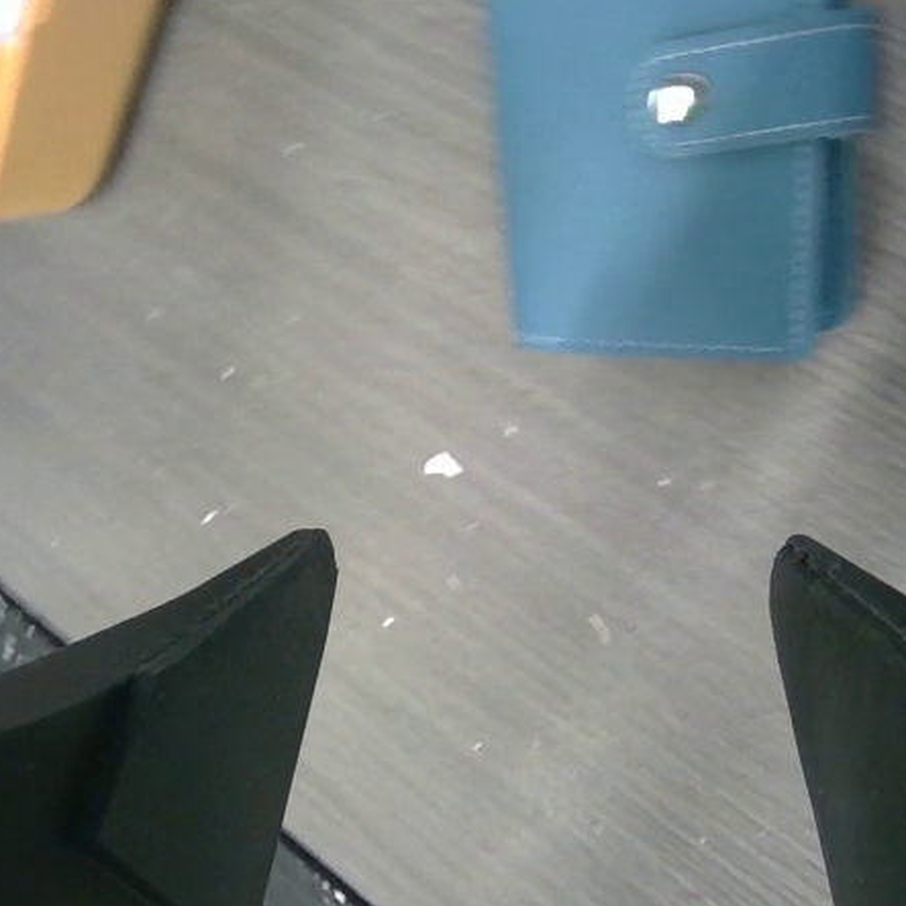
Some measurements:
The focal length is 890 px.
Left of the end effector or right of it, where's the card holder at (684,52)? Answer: right
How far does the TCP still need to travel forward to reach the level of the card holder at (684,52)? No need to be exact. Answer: roughly 8 centimetres
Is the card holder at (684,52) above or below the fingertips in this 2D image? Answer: above
